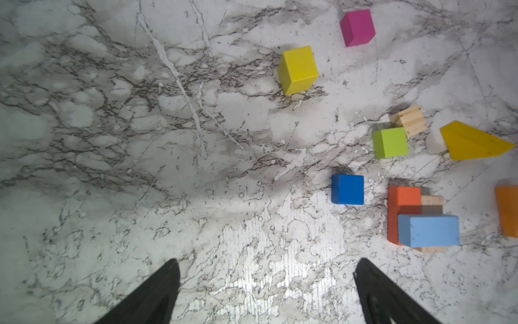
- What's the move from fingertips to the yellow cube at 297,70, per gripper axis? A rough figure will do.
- Right: 1 inch; up: 3 inches; forward: 5 inches
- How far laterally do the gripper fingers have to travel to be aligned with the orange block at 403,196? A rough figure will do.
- Right: 6 inches
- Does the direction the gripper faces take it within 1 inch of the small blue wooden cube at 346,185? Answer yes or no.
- No
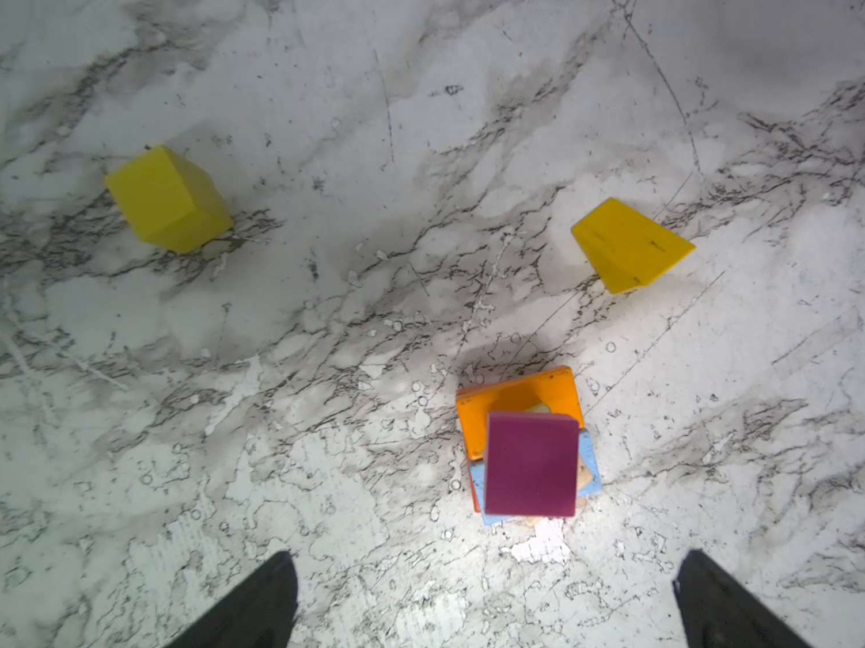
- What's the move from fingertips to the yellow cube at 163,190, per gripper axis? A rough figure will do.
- Left: 6 inches; up: 3 inches; forward: 5 inches
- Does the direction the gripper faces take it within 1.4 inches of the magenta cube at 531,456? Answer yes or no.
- Yes
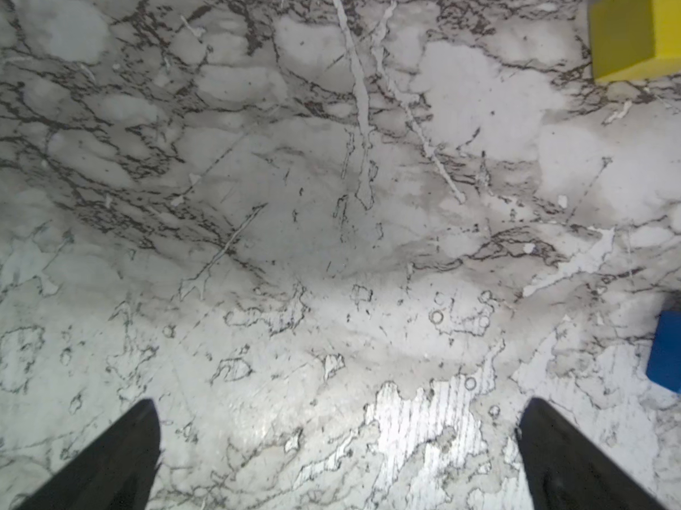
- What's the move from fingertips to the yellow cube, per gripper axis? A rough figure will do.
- Right: 4 inches; up: 3 inches; forward: 3 inches
